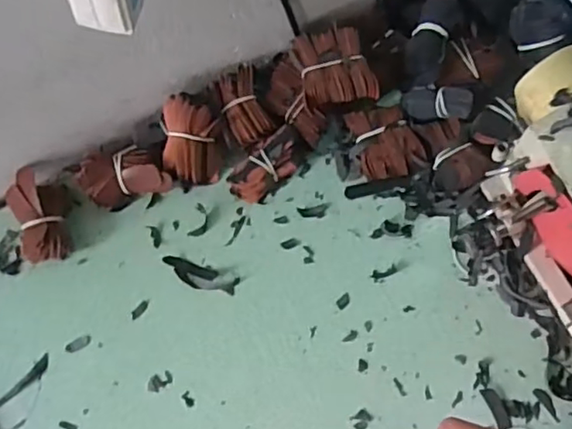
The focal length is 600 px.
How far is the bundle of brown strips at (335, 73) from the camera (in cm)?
57.8
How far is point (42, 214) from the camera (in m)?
0.564
